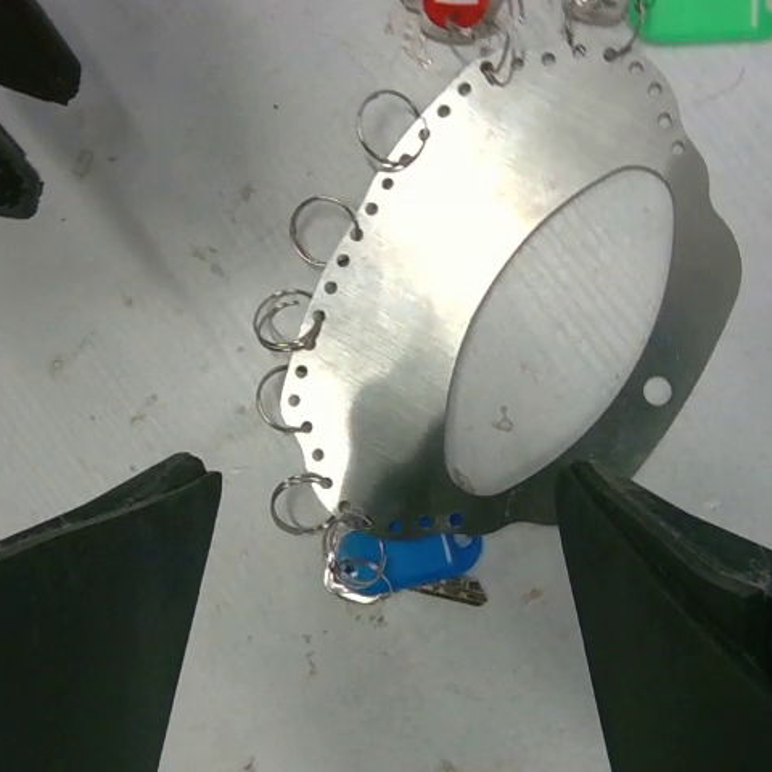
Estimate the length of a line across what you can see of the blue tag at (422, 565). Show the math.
Real span ≈ 4.4 cm
Endpoints: (338, 564), (471, 566)
Apparent span = √((471 − 338)² + (566 − 564)²) = 133 px
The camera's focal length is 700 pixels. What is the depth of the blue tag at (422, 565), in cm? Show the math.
Depth = focal length × real span ÷ apparent span = 700 × 4.4 ÷ 133 = 23.2 cm
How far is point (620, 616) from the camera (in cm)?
10.8
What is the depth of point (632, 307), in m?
0.22
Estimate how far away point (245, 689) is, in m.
0.24
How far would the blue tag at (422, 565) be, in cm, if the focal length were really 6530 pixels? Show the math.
Depth = focal length × real span ÷ apparent span = 6530 × 4.4 ÷ 133 = 216.0 cm
